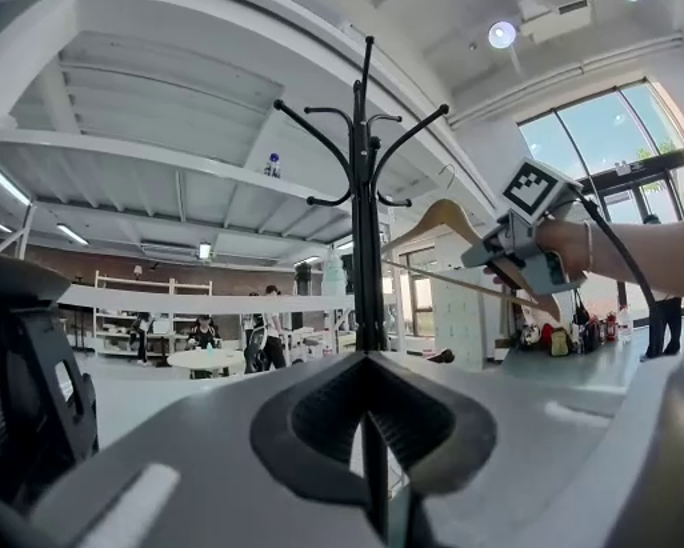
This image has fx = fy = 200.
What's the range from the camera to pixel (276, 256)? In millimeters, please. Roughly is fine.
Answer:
About 4773 mm from the camera.
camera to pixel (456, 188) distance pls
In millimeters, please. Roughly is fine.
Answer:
Approximately 2004 mm.
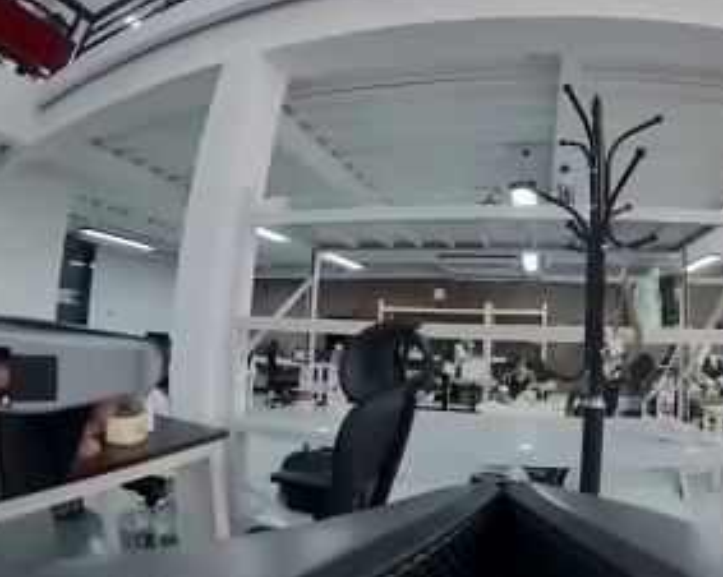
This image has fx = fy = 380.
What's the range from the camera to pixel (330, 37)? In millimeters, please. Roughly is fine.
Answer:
About 1563 mm from the camera.
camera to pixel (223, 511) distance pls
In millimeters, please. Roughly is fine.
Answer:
Approximately 1328 mm.
